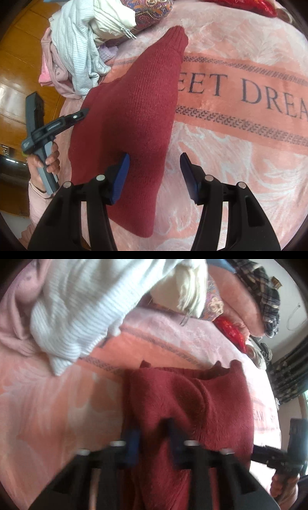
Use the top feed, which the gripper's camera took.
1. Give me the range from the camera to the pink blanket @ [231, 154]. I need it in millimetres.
That's 126 millimetres.
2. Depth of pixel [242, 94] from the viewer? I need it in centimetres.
It's about 13.3 centimetres away.
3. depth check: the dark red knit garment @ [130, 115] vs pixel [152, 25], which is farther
Pixel [152, 25] is the more distant one.
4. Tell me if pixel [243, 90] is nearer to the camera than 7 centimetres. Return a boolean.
False
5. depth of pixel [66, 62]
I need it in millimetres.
Depth: 293 millimetres.
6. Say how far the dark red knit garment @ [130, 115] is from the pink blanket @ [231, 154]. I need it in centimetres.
I get 13.4 centimetres.
